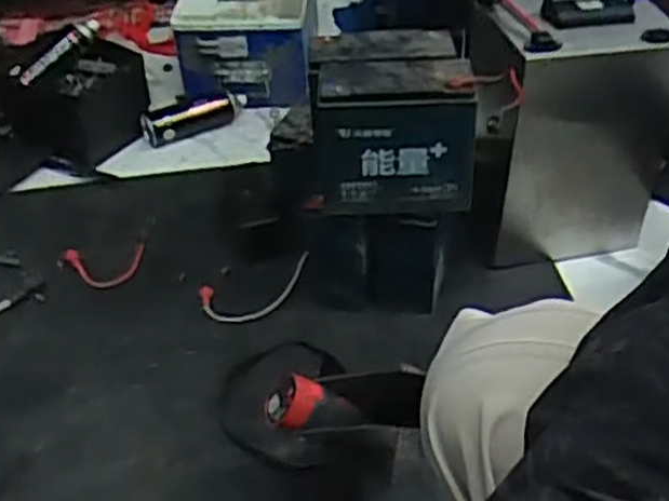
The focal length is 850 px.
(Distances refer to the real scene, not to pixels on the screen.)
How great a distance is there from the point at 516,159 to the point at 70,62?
0.751m

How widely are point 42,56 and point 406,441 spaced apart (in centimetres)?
94.9

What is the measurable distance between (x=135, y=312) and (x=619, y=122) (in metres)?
0.692

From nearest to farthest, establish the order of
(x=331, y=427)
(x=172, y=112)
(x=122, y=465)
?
(x=331, y=427)
(x=122, y=465)
(x=172, y=112)

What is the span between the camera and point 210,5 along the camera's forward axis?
155.9 centimetres

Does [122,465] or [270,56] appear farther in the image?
[270,56]

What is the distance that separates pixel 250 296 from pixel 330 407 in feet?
1.105

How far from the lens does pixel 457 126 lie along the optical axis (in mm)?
980

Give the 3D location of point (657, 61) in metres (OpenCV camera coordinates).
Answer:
(0.423, -0.248, 1.102)

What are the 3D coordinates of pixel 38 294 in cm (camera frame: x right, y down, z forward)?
(-39.8, 5.9, 116.2)

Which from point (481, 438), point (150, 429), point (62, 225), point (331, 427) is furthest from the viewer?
point (62, 225)

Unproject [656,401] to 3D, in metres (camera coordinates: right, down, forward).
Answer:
(0.125, 0.059, 0.327)

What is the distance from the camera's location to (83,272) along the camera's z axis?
119.8 cm

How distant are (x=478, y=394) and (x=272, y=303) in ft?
2.283

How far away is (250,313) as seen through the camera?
1.133 m

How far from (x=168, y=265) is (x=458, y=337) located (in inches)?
30.79

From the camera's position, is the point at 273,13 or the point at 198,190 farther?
the point at 273,13

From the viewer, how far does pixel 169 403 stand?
104.7 centimetres

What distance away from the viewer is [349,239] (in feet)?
3.457

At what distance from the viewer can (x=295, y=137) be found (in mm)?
1195

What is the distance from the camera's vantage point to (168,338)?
1.129m

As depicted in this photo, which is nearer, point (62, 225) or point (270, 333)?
point (270, 333)

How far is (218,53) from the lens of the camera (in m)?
1.485
